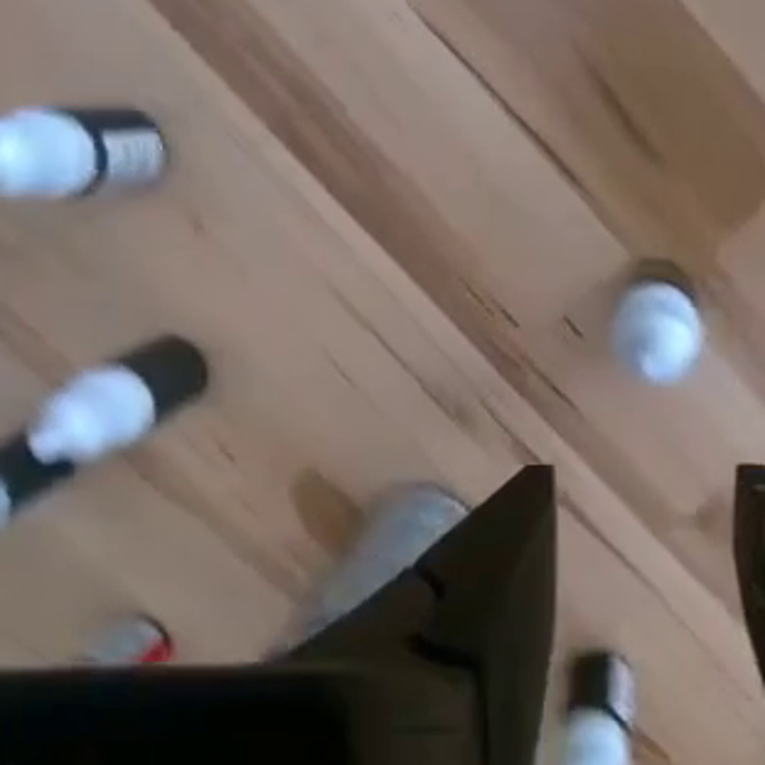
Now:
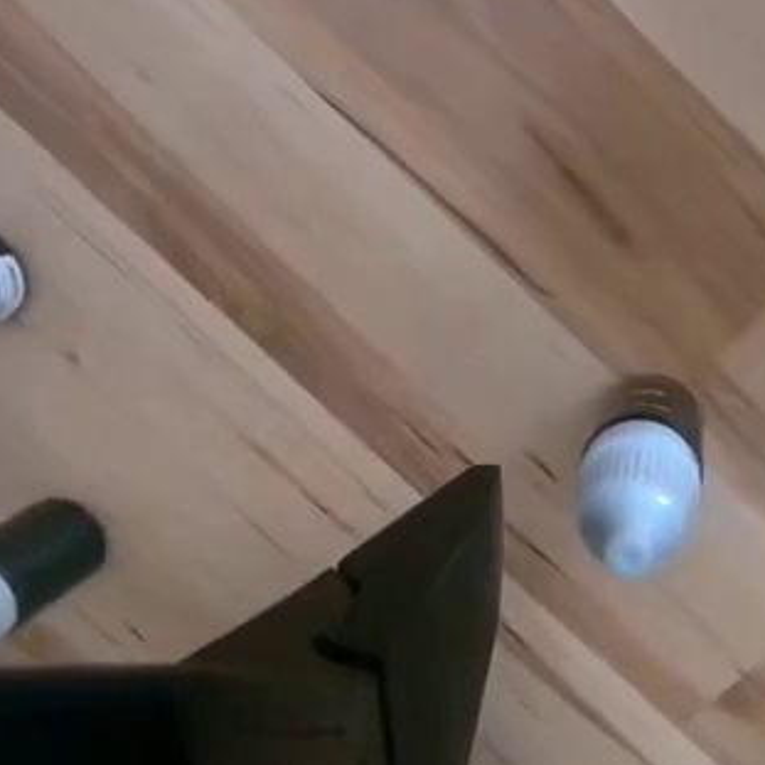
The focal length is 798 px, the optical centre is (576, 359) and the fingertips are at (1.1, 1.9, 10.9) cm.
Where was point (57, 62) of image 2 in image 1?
out of view
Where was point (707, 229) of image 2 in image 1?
[711, 148]
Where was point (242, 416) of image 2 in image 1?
[331, 272]
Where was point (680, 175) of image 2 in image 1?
[693, 103]
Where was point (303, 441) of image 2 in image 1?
[379, 294]
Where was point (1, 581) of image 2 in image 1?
[147, 393]
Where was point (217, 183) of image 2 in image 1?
[332, 82]
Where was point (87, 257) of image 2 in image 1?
[219, 138]
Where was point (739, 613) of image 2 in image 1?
[710, 448]
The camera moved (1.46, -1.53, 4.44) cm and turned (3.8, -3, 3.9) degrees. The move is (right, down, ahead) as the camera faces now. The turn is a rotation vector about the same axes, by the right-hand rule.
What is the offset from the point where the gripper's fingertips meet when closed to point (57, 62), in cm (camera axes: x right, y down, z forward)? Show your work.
Same point in image 1: out of view, so can't triangulate
Depth by eye ≈ 14.1 cm
Right of the camera = (x - centre x) · depth / focal length = (57 - 576) · 14.1 / 798 = -9.2 cm
Down from the camera = (y - centre y) · depth / focal length = (62 - 359) · 14.1 / 798 = -5.2 cm
From the fingertips = (right, down, depth) - fingertips = (-9.2, -5.2, 14.1) - (1.1, 1.9, 10.9) = (-10.3, -7.1, 3.2) cm
Would the fingertips close on that exact spot? no
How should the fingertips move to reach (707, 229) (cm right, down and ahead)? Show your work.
Same point in image 1: (711, 148)
Lens distortion: small
Without the rotation = (711, 148) rotated by (-3.8, 3, -3.9) degrees = (739, 192)
Shift in y = 192 - 229 = -37 px
Pixels from centre = 192 - 359 = -167 px
Depth = (focal length · move down - pixels from centre · move ahead) / shift = (798 · (-1.53) - (-167) · 4.44) / (-37) = (-1220.94 - (-741.48)) / (-37) = -479.46 / (-37) = 13.0 cm
Right of the camera = (x - centre x) · depth / focal length = (707 - 576) · 13.0 / 798 = 2.1 cm
Down from the camera = (y - centre y) · depth / focal length = (229 - 359) · 13.0 / 798 = -2.1 cm
From the fingertips = (right, down, depth) - fingertips = (2.1, -2.1, 13.0) - (1.1, 1.9, 10.9) = (1.0, -4.0, 2.1) cm
Would the fingertips close on that exact spot? no
